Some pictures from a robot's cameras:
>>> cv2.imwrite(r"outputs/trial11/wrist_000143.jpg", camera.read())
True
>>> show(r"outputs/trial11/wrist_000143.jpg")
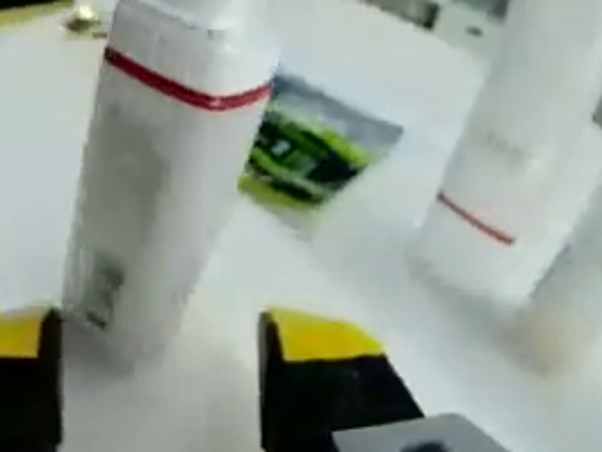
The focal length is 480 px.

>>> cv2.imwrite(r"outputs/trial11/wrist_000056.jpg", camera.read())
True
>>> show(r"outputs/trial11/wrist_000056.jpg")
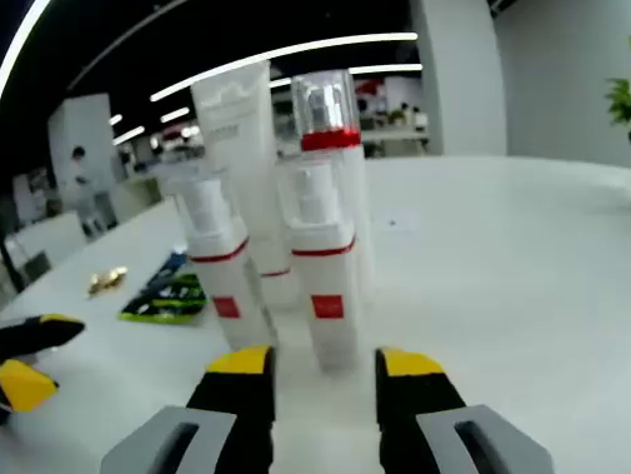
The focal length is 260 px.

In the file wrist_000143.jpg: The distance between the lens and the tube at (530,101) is 16.4 centimeters.
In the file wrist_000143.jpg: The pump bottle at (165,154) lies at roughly 8.7 centimeters from the camera.
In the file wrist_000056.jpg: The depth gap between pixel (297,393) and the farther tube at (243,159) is 2.2 centimeters.
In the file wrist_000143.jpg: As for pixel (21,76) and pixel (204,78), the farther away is pixel (21,76).
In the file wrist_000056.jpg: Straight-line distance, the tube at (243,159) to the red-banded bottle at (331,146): 5.9 centimeters.
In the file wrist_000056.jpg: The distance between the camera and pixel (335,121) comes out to 14.6 centimeters.
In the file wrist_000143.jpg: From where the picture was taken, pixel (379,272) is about 21.1 centimeters away.
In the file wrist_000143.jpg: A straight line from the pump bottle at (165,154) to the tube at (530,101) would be 14.0 centimeters long.
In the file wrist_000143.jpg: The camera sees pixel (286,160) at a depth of 24.7 centimeters.
